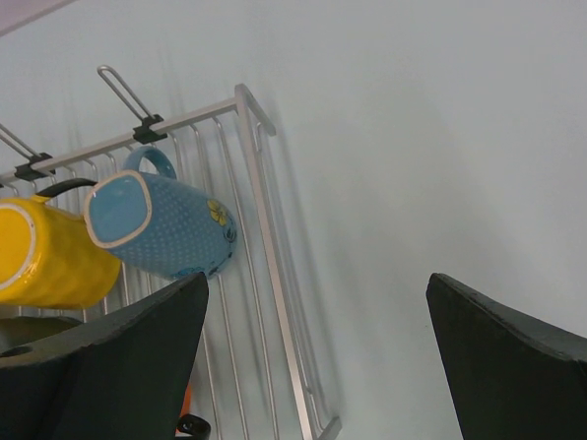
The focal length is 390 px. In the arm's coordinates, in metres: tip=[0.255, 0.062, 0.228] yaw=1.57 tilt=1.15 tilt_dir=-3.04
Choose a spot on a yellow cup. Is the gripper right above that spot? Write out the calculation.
Yellow cup: pixel (53, 268)
Spot straight below the gripper: (367, 306)
Offset right in the image: about -0.224 m
Offset up in the image: about 0.025 m
Image right, in the arm's axes = (cos(yaw), sin(yaw)) = (cos(1.57), sin(1.57)) = (0.001, 1.000)
Image up, in the arm's axes = (-sin(yaw), cos(yaw)) = (-1.000, 0.001)
Move = offset right * image right + offset up * image up = -0.224 * (0.001, 1.000) + 0.025 * (-1.000, 0.001) = (-0.025, -0.224) m
New position = tip + move = (0.255, 0.062) + (-0.025, -0.224) = (0.230, -0.162) m
Length of the move = sqrt((-0.025)^2 + (-0.224)^2) = 0.225 m
Lined up (within 0.02 m)? 0.225 >= 0.02, so no
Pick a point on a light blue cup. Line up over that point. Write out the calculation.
Light blue cup: pixel (159, 223)
Spot straight below the gripper: (367, 306)
Offset right in the image: about -0.124 m
Offset up in the image: about 0.049 m
Image right, in the arm's axes = (cos(yaw), sin(yaw)) = (cos(1.57), sin(1.57)) = (0.001, 1.000)
Image up, in the arm's axes = (-sin(yaw), cos(yaw)) = (-1.000, 0.001)
Move = offset right * image right + offset up * image up = -0.124 * (0.001, 1.000) + 0.049 * (-1.000, 0.001) = (-0.049, -0.124) m
New position = tip + move = (0.255, 0.062) + (-0.049, -0.124) = (0.206, -0.062) m
Length of the move = sqrt((-0.049)^2 + (-0.124)^2) = 0.133 m
Lined up already (within 0.02 m)? 0.133 >= 0.02, so no
